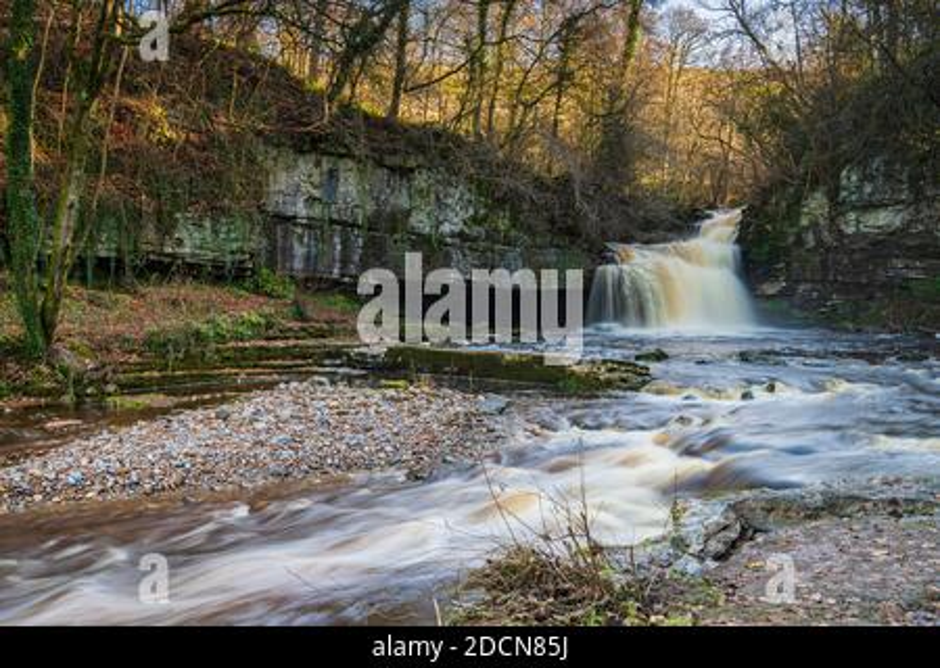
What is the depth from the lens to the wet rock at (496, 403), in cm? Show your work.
Opposite edges: (478, 400), (510, 400)
True span across the line of sight ≈ 41.2 cm
Apparent span = 510 − 478 = 32 px
Focal length ≈ 750 px
Depth = focal length × true span ÷ apparent span = 750 × 41.2 ÷ 32 = 965.6 cm
